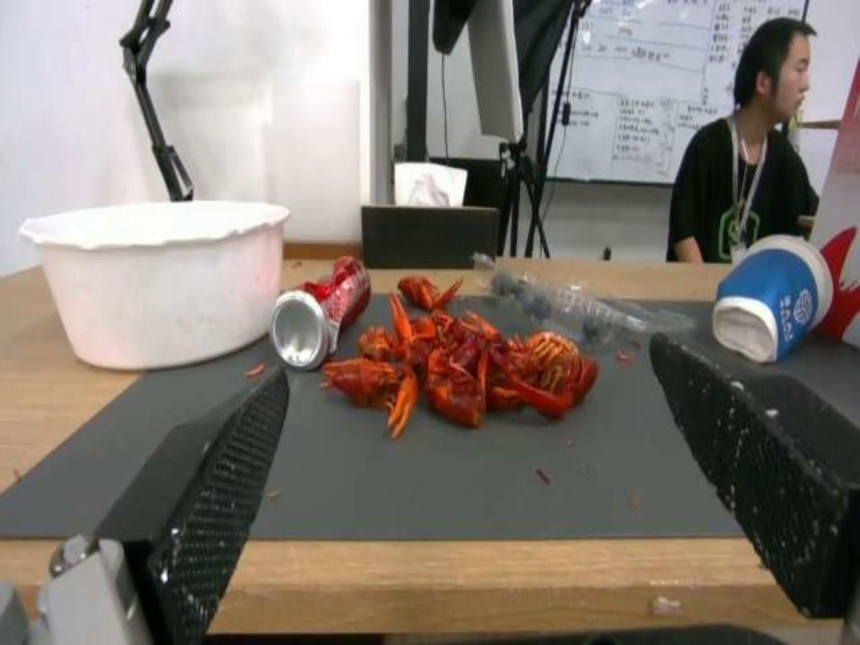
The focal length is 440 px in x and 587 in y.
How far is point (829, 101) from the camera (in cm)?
252.8
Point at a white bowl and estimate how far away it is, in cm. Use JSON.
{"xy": [171, 283], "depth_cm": 35.8}
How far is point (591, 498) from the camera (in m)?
0.26
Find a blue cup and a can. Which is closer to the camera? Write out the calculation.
Blue cup: pixel (775, 296), depth: about 44.6 cm
Can: pixel (312, 312), depth: about 37.6 cm
Comparison: 37.6 < 44.6
Closer to the camera: can
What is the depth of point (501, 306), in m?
0.55
